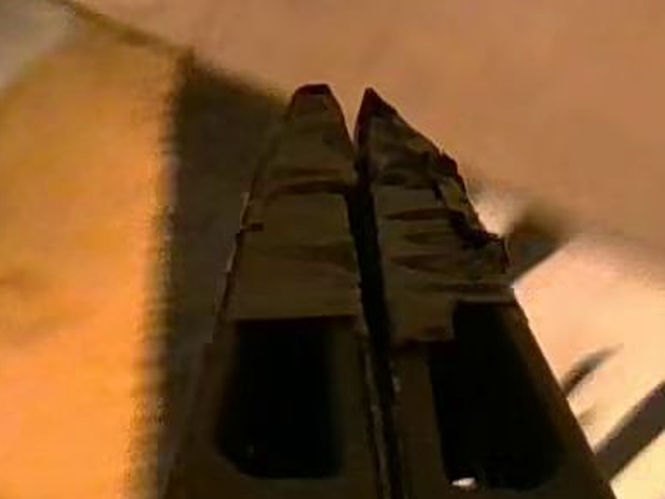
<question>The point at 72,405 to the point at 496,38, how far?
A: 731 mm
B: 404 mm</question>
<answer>B</answer>
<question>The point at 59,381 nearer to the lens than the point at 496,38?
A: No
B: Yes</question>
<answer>A</answer>
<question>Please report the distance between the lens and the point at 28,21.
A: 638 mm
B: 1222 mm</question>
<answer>A</answer>
